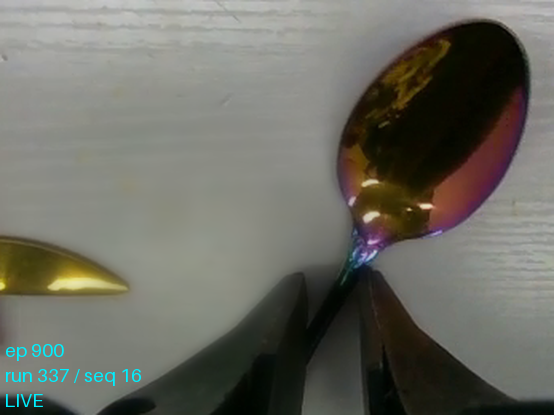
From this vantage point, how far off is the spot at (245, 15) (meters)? 0.136
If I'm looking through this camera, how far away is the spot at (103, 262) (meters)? 0.155
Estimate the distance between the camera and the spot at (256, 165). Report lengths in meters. 0.144
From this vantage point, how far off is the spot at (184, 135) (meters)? 0.145
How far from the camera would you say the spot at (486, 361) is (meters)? 0.148
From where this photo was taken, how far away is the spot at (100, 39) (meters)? 0.142
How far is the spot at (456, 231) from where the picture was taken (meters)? 0.141
